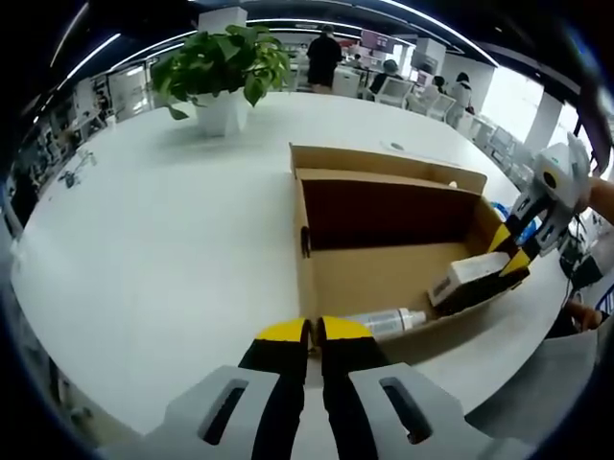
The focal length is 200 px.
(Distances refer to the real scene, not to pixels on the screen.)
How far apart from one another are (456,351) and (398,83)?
9.156 ft

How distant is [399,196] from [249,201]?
0.21 m

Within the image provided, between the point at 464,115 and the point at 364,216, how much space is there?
437.0 centimetres

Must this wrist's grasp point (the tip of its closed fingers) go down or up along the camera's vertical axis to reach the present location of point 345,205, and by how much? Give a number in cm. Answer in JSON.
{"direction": "up", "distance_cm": 7.6}

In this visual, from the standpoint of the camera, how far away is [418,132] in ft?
2.17

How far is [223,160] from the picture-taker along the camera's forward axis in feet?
1.23

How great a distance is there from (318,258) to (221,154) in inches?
12.64

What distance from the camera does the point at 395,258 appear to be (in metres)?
0.25

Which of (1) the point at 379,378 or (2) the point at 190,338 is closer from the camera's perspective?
(1) the point at 379,378

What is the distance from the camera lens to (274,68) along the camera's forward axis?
381 millimetres

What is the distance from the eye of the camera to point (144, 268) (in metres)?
0.20

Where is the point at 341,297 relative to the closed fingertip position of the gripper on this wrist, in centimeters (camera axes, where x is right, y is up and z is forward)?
(3.1, -2.5, 8.7)

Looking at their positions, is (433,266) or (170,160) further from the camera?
(170,160)

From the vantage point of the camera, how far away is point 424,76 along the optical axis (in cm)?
248.4

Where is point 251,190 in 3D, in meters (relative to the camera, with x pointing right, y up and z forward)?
(-0.103, 0.062, 0.317)

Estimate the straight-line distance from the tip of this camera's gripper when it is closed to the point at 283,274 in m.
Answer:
0.11

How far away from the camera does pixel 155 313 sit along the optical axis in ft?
0.54

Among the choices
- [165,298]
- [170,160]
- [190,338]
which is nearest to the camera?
[190,338]

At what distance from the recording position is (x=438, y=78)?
1924mm

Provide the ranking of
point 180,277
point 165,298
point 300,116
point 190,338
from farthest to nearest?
point 300,116 → point 180,277 → point 165,298 → point 190,338

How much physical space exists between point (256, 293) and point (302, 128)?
457 millimetres

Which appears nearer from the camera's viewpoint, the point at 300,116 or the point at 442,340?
the point at 442,340

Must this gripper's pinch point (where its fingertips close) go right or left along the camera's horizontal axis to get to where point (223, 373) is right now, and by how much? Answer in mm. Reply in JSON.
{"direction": "left", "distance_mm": 30}

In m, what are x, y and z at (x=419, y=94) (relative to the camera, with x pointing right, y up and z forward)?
(1.640, 2.088, 2.339)

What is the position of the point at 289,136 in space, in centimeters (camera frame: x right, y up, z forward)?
(-6.3, 22.8, 46.6)

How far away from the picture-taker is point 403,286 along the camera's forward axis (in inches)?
8.92

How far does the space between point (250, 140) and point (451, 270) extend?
47.5 cm
